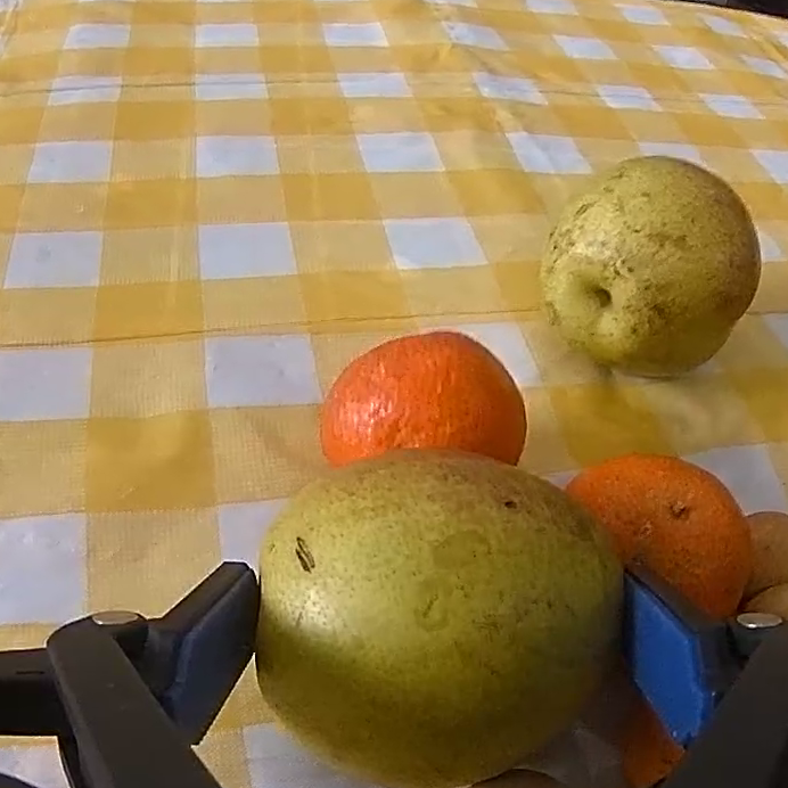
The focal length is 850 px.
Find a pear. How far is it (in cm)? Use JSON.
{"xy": [651, 269], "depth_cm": 21.0}
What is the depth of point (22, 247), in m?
0.247
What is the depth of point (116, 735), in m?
0.073
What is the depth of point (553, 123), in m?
0.353
